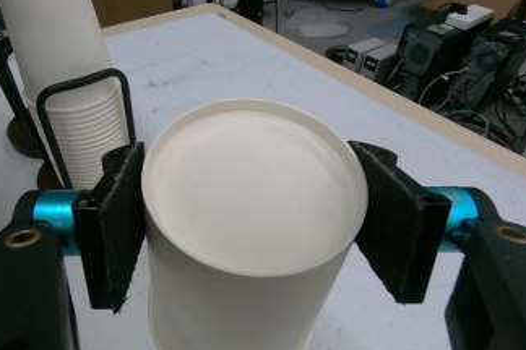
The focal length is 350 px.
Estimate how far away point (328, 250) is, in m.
0.085
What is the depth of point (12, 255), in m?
0.065
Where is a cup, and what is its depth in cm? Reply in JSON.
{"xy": [250, 237], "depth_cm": 8.7}
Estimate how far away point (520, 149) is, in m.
1.393
